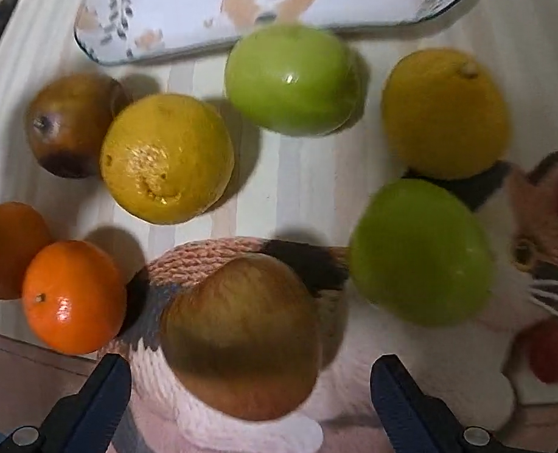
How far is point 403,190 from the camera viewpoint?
5.31 inches

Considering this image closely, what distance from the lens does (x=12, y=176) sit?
249 mm

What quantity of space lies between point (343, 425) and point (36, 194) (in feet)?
0.832

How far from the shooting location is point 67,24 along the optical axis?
0.890 ft

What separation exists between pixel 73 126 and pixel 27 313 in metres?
0.103

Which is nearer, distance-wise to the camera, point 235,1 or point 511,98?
point 511,98

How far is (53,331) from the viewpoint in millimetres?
159

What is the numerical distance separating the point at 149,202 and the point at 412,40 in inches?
6.54

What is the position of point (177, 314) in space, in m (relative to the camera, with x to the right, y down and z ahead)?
(-0.035, 0.031, 0.126)

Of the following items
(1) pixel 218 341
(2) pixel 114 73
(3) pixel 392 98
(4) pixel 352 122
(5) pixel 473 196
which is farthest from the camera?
(2) pixel 114 73

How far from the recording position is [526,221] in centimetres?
15.6

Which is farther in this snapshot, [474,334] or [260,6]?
[260,6]

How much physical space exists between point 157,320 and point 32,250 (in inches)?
3.58

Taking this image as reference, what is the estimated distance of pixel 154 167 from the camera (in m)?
0.146

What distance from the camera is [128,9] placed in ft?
0.776

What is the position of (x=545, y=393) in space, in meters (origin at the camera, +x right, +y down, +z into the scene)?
(0.133, 0.077, 0.137)

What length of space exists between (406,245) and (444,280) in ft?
0.060

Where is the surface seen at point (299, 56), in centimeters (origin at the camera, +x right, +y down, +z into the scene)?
(0.9, -7.0, 14.3)

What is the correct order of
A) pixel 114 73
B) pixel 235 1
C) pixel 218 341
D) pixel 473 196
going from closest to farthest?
pixel 218 341 < pixel 473 196 < pixel 235 1 < pixel 114 73

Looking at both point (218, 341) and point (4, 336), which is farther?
point (4, 336)

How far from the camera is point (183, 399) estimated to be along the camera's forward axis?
18.1 cm

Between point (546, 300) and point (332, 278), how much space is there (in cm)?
10.9

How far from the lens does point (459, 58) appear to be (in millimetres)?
122
